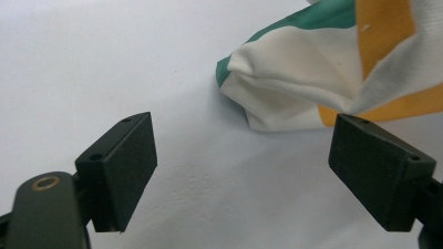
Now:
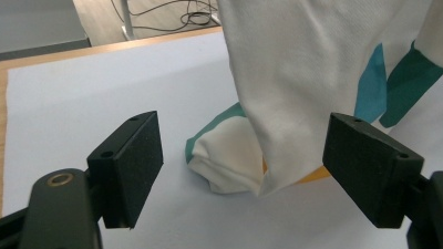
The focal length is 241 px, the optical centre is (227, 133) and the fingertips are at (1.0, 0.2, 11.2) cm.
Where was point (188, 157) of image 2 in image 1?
[222, 77]
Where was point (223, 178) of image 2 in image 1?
[268, 107]
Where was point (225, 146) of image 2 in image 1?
[278, 52]
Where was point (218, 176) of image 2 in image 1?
[262, 104]
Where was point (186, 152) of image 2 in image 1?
[217, 74]
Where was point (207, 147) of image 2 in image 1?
[250, 57]
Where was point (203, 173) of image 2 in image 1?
[240, 100]
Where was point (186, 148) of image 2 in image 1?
[217, 71]
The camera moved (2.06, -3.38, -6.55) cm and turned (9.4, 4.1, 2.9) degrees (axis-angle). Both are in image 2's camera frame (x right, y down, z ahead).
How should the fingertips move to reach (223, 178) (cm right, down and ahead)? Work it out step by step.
Same point in image 1: (268, 107)
Lens distortion: small
With the camera's turn undone = (268, 107) rotated by (-9.4, -4.1, -2.9) degrees = (250, 145)
Parallax in y = 145 − 178 = -33 px
Pixels from centre = 145 − 133 = 12 px
Depth = (focal length × move down − pixels from centre × move ahead) / parallax = (241 × (-3.38) − 12 × (-6.55)) / (-33) = (-814.58 − (-78.6)) / (-33) = -735.98 / (-33) = 22.3 cm
Right of the camera = (x − centre x) × depth / focal length = (223 − 227) × 22.3 / 241 = -0.4 cm
Down from the camera = (y − centre y) × depth / focal length = (178 − 133) × 22.3 / 241 = 4.2 cm
Offset = (right, down, depth) − fingertips = (-0.4, 4.2, 22.3) − (1.0, 0.2, 11.2) = (-1.4, 4.0, 11.1) cm
Is that point where the fingertips would close? no
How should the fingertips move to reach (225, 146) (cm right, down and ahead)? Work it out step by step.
Same point in image 1: (278, 52)
Lens distortion: small
With the camera's turn undone = (278, 52) rotated by (-9.4, -4.1, -2.9) degrees = (256, 93)
Parallax in y = 93 − 146 = -53 px
Pixels from centre = 93 − 133 = -40 px
Depth = (focal length × move down − pixels from centre × move ahead) / parallax = (241 × (-3.38) − (-40) × (-6.55)) / (-53) = (-814.58 − 262) / (-53) = -1076.58 / (-53) = 20.3 cm
Right of the camera = (x − centre x) × depth / focal length = (225 − 227) × 20.3 / 241 = -0.2 cm
Down from the camera = (y − centre y) × depth / focal length = (146 − 133) × 20.3 / 241 = 1.1 cm
Offset = (right, down, depth) − fingertips = (-0.2, 1.1, 20.3) − (1.0, 0.2, 11.2) = (-1.2, 0.9, 9.1) cm
Is that point where the fingertips would close? no
